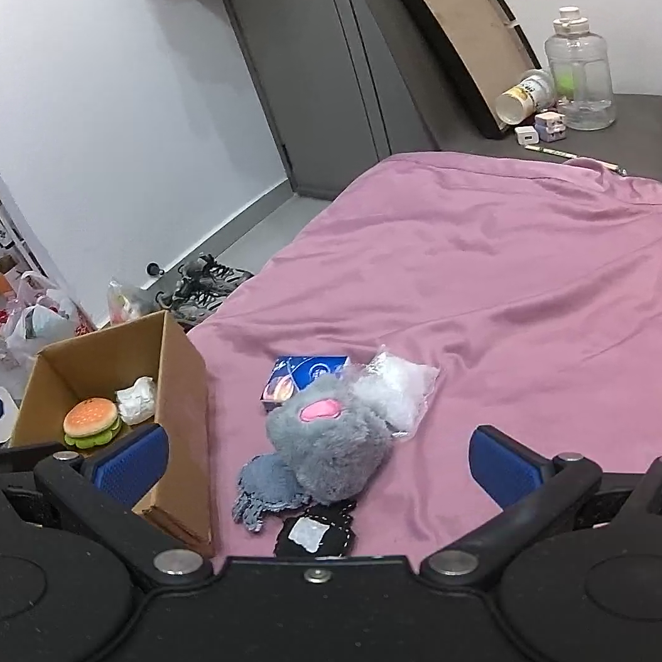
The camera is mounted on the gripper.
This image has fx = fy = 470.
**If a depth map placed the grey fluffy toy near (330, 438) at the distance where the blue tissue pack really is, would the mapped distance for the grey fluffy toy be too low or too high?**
too high

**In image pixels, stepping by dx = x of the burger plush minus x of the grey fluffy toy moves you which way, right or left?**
left

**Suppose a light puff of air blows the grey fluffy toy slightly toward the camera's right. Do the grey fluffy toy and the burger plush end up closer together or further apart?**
further apart

